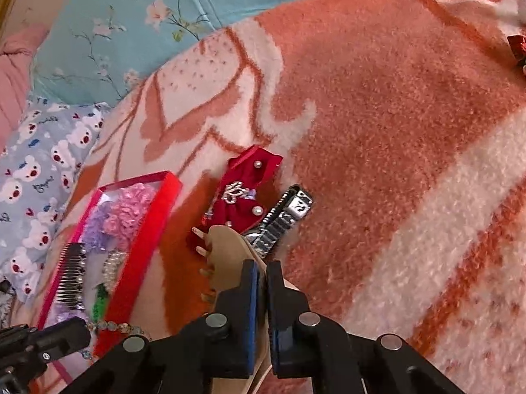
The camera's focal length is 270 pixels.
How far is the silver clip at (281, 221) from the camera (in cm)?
21.2
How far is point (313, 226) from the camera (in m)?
0.193
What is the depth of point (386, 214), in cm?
15.7
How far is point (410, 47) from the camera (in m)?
0.218
